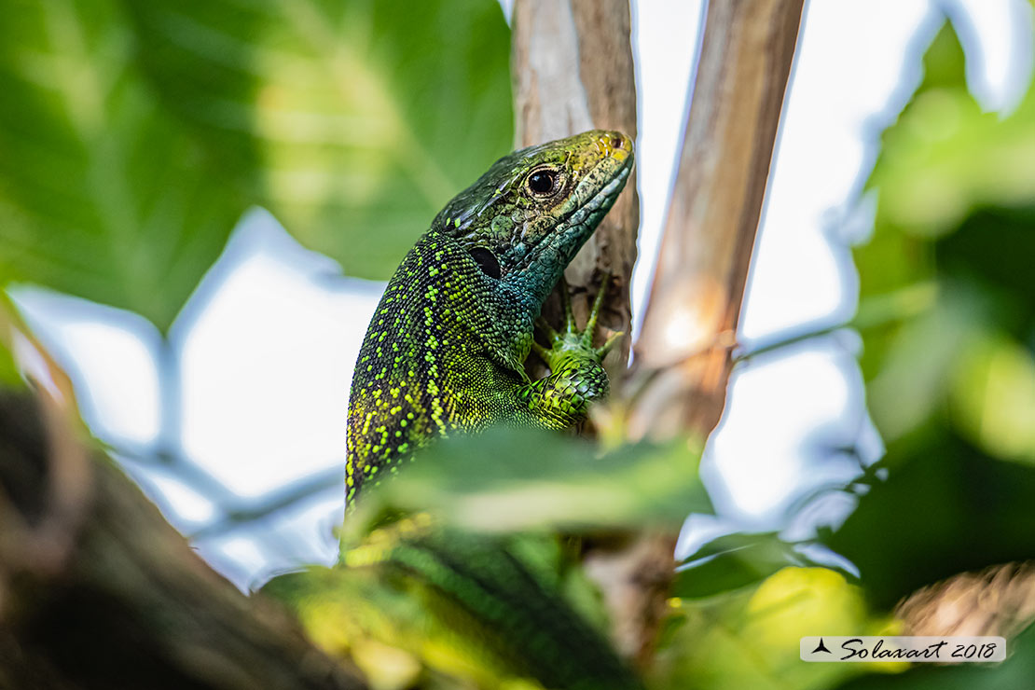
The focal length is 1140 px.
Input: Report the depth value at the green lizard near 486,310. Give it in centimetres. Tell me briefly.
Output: The range from the camera to the green lizard near 486,310 is 14.9 centimetres.
